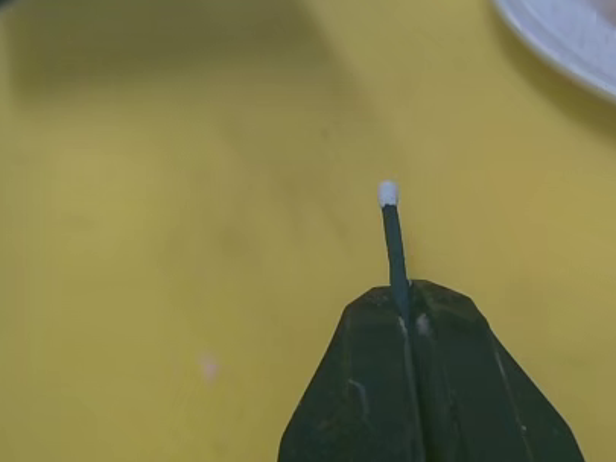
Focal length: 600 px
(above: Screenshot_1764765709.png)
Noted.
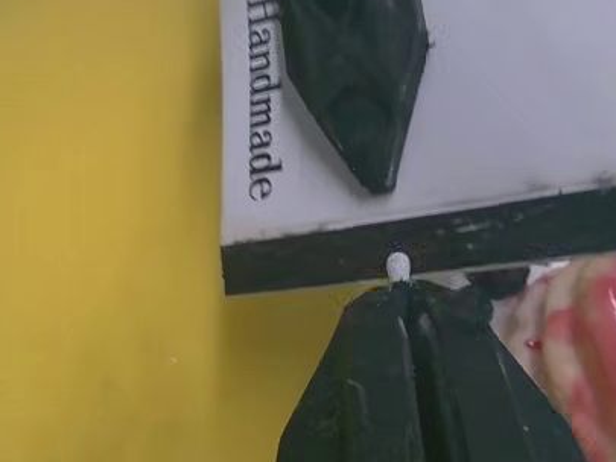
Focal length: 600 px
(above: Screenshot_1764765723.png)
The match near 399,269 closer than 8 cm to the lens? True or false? false
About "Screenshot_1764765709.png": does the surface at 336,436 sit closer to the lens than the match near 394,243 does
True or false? true
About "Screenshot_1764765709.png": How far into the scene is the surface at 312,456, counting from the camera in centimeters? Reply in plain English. Roughly 6.3 cm.
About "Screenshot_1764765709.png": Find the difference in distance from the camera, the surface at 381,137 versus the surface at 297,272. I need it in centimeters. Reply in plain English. Around 2.0 cm, I think.
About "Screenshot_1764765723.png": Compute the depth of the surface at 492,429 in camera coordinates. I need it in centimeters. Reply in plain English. Roughly 6.3 cm.
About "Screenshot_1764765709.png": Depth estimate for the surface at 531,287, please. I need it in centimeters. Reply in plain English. Approximately 11.3 cm.
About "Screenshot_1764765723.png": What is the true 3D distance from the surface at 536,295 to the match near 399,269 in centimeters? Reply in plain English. Around 8.5 cm, point to point.
